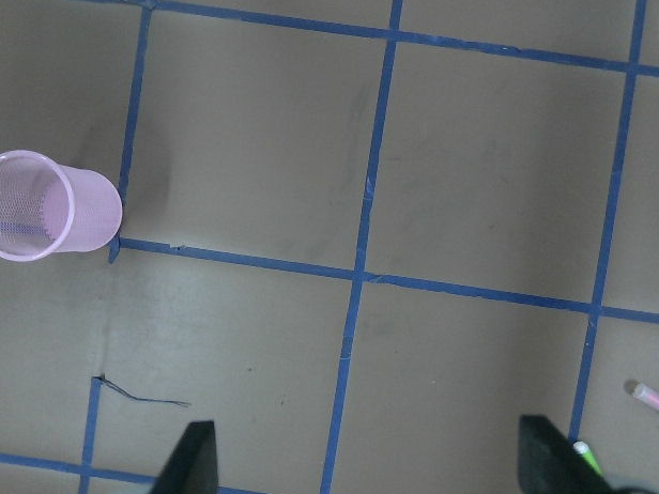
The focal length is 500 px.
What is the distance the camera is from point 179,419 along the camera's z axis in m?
0.51

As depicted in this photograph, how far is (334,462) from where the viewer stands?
506mm

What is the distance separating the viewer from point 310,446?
506 mm

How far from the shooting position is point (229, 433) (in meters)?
0.51

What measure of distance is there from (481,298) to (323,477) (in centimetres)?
24.3

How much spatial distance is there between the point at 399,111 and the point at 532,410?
328 mm

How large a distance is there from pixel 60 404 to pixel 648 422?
60.0cm

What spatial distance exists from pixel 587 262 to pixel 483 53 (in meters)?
0.23

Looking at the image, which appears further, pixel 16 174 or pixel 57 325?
pixel 57 325

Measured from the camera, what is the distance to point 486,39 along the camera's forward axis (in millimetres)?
490

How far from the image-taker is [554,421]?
502 millimetres

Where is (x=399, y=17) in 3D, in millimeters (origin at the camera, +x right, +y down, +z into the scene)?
(69, -225, 490)

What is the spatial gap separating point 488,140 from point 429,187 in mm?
74

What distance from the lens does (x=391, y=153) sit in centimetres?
49.5

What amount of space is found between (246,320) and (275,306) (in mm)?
33

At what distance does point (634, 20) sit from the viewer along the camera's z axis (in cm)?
48.8

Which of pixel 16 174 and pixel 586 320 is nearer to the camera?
pixel 16 174

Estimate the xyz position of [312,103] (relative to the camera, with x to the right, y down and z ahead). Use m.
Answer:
(-0.016, -0.143, 0.494)

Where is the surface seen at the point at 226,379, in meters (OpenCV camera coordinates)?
(-0.105, 0.134, 0.504)

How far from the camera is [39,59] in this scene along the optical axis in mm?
495
